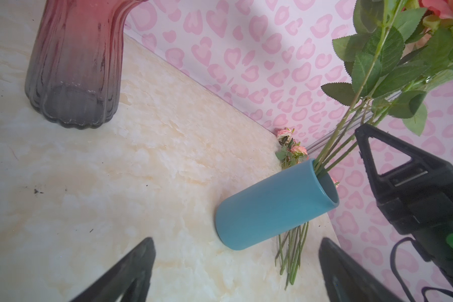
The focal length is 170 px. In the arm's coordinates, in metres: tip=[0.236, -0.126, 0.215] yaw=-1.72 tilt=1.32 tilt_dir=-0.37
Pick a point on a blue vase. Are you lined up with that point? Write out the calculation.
Blue vase: pixel (291, 197)
Spot straight below the gripper: (120, 293)
Error right in the picture ≈ 0.137 m
Error up in the picture ≈ 0.095 m
Picture right, in the arm's axes = (cos(yaw), sin(yaw)) = (cos(-1.72), sin(-1.72)) = (-0.149, -0.989)
Picture up, in the arm's axes = (-sin(yaw), cos(yaw)) = (0.989, -0.149)
Move = error right × picture right + error up × picture up = 0.137 × (-0.149, -0.989) + 0.095 × (0.989, -0.149) = (0.074, -0.150) m
New position = tip + move = (0.236, -0.126) + (0.074, -0.150) = (0.310, -0.276) m
Length of the move = √(0.074² + (-0.150)²) = 0.167 m
Lined up (within 0.02 m)? 0.167 ≥ 0.02, so no
